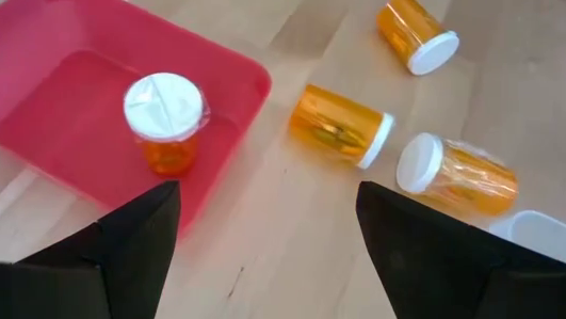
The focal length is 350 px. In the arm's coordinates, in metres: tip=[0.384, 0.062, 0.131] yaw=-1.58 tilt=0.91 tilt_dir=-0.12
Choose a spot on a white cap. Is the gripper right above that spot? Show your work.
White cap: pixel (163, 97)
Where the gripper would land: (222, 280)
Error right in the picture ≈ -0.045 m
Error up in the picture ≈ 0.087 m
Picture right, in the arm's axes = (cos(yaw), sin(yaw)) = (cos(-1.58), sin(-1.58)) = (-0.009, -1.000)
Picture up, in the arm's axes = (-sin(yaw), cos(yaw)) = (1.000, -0.009)
Move = error right * picture right + error up * picture up = -0.045 * (-0.009, -1.000) + 0.087 * (1.000, -0.009) = (0.087, 0.044) m
New position = tip + move = (0.384, 0.062) + (0.087, 0.044) = (0.471, 0.106) m
Distance to move = sqrt(0.087^2 + 0.044^2) = 0.097 m
Lined up (within 0.02 m)? 0.097 >= 0.02, so no
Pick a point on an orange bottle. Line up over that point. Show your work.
Orange bottle: pixel (423, 43)
Where the gripper would land: (222, 280)
Error right in the picture ≈ 0.167 m
Error up in the picture ≈ 0.191 m
Picture right, in the arm's axes = (cos(yaw), sin(yaw)) = (cos(-1.58), sin(-1.58)) = (-0.009, -1.000)
Picture up, in the arm's axes = (-sin(yaw), cos(yaw)) = (1.000, -0.009)
Move = error right * picture right + error up * picture up = 0.167 * (-0.009, -1.000) + 0.191 * (1.000, -0.009) = (0.189, -0.169) m
New position = tip + move = (0.384, 0.062) + (0.189, -0.169) = (0.573, -0.107) m
Distance to move = sqrt(0.189^2 + (-0.169)^2) = 0.254 m
Lined up before moving (within 0.02 m)? 0.254 >= 0.02, so no
